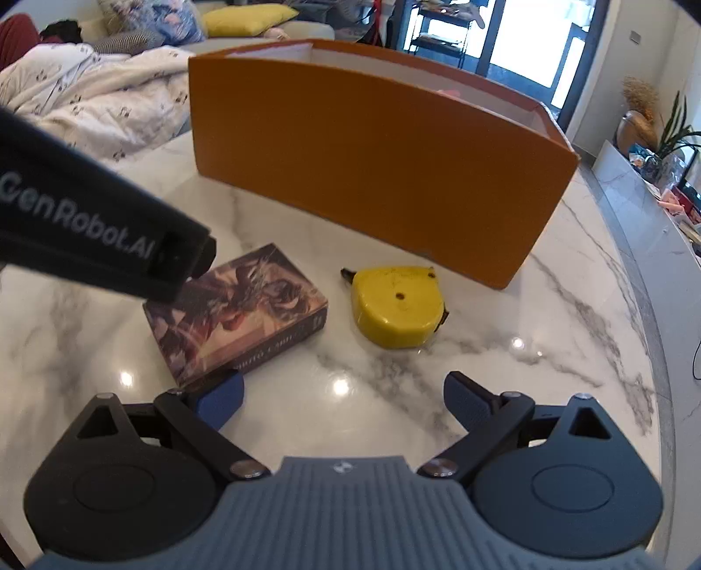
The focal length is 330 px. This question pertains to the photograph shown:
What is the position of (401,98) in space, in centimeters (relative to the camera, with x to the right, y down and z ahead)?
(3.3, -11.4, 16.5)

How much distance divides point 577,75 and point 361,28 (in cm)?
184.9

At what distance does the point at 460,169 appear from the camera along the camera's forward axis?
0.18 metres

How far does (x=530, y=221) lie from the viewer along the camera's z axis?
17.9 cm

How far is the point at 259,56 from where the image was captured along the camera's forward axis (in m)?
0.26

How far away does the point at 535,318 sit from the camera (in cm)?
21.4

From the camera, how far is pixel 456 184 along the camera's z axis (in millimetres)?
187

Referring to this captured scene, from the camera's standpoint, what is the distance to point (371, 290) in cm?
18.4

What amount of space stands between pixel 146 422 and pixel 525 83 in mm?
3248

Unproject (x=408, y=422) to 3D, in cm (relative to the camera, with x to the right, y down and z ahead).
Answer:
(3.2, 6.5, 15.5)

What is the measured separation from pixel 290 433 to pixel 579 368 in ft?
0.66

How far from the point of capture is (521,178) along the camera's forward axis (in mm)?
164

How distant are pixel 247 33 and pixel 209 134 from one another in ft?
4.34

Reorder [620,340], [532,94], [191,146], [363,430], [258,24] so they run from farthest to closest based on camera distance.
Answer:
[532,94] > [258,24] > [191,146] > [620,340] > [363,430]

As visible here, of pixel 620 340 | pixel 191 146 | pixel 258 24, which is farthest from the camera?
pixel 258 24

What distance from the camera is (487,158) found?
0.17 metres

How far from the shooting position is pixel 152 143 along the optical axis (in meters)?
0.60

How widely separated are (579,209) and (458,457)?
46.1cm

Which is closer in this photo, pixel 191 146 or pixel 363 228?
pixel 363 228

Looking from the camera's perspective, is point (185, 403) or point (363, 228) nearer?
point (185, 403)

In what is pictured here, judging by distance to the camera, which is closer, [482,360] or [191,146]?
[482,360]

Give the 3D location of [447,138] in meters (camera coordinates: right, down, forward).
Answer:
(0.059, -0.092, 0.170)

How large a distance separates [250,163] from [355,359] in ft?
0.58
